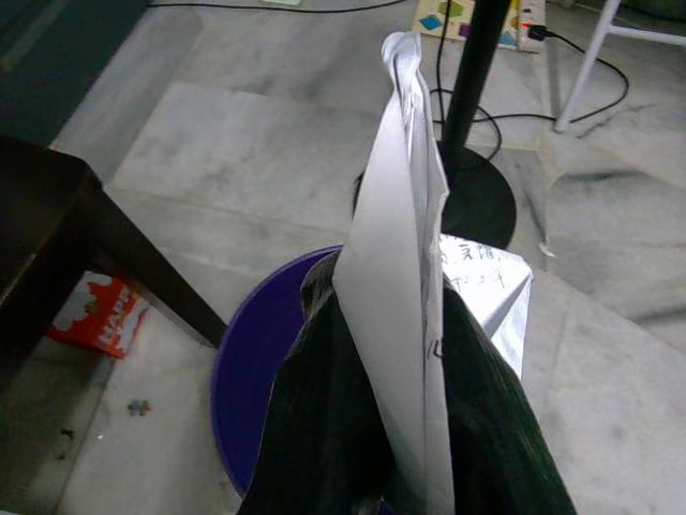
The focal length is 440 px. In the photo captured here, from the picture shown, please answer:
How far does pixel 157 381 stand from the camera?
26.72 inches

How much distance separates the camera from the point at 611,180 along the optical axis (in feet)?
2.648

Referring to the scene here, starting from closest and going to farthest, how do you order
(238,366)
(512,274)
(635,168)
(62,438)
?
(512,274)
(238,366)
(62,438)
(635,168)

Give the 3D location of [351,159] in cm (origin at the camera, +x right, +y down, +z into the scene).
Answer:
(1.6, -18.0, 83.2)

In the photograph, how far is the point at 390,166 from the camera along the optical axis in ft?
0.209

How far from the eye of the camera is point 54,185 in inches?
12.04

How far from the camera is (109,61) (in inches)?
36.93

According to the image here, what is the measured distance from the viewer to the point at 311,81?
0.912 meters

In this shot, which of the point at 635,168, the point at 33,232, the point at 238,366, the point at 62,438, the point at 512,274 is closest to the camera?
the point at 512,274

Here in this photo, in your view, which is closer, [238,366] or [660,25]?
[238,366]

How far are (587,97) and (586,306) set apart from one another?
0.457 m

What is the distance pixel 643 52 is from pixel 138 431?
47.79 inches

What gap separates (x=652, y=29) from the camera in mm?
952

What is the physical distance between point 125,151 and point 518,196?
2.457 feet

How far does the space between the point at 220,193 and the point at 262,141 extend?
137 millimetres

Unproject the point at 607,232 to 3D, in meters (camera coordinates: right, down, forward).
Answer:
(0.464, -0.038, 0.762)

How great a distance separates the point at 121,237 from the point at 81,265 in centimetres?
4.5

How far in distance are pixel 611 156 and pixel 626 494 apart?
57.8cm

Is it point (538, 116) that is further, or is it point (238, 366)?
point (538, 116)

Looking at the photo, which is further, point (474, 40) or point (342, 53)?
point (342, 53)

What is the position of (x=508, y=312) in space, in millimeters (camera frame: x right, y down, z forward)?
(43, 15, 114)

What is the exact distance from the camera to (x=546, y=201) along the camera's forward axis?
78.9 cm

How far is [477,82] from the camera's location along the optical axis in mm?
529
